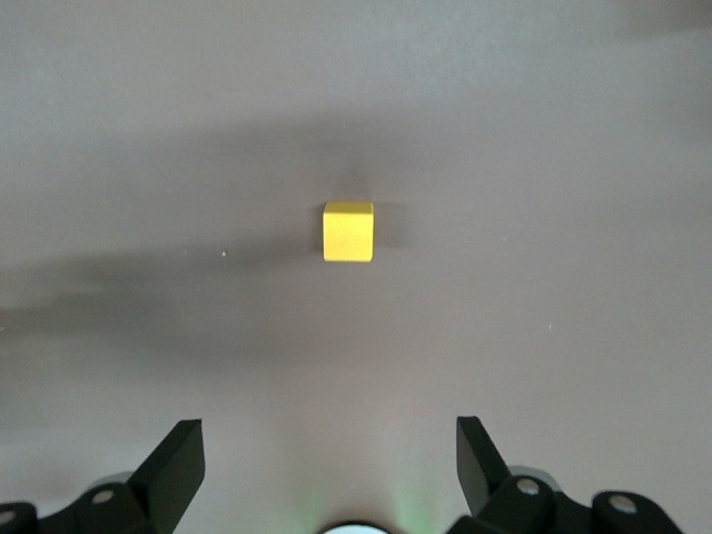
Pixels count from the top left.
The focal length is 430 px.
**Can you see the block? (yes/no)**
yes

